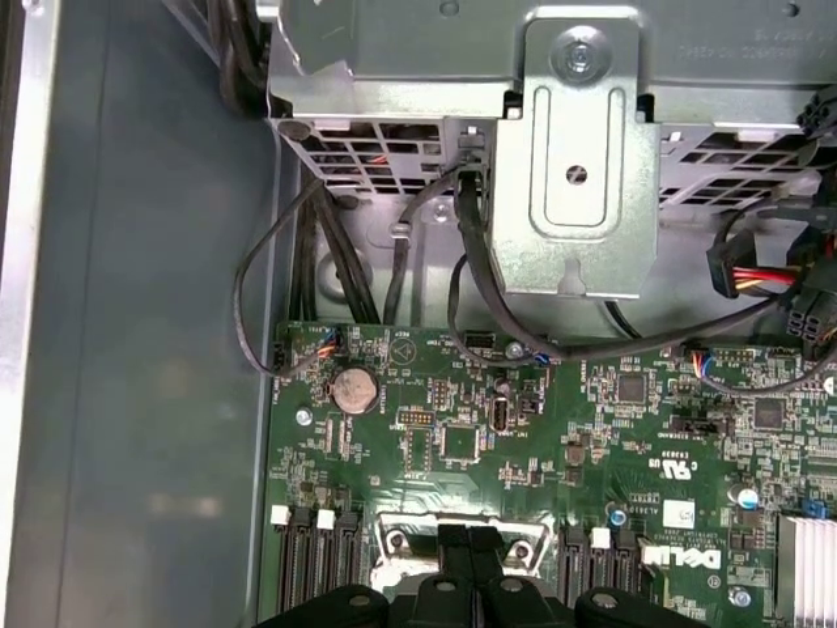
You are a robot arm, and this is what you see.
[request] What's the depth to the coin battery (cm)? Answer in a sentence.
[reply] That's 23.1 cm.
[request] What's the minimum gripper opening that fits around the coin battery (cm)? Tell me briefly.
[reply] 2.3 cm or so.
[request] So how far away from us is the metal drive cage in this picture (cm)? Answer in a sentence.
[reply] I'd estimate 15.4 cm.
